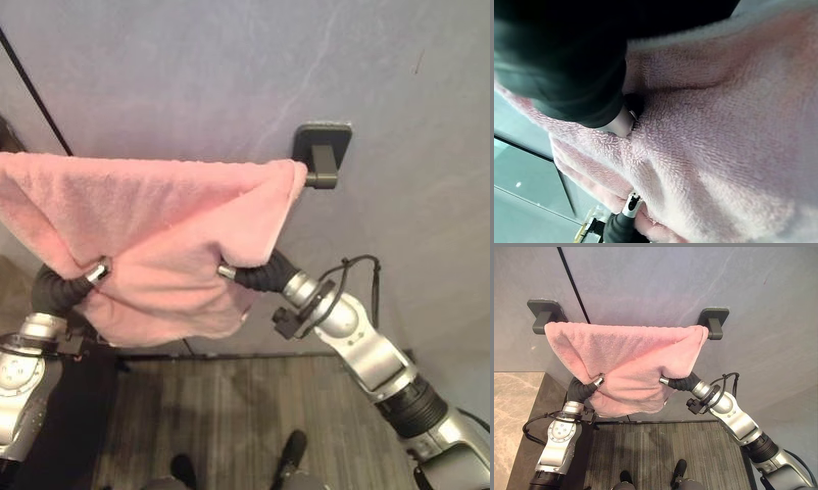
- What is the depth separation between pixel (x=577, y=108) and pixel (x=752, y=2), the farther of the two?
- 42mm
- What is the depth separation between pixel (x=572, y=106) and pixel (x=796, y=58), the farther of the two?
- 39mm
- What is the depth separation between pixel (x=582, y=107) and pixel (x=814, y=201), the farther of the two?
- 52mm
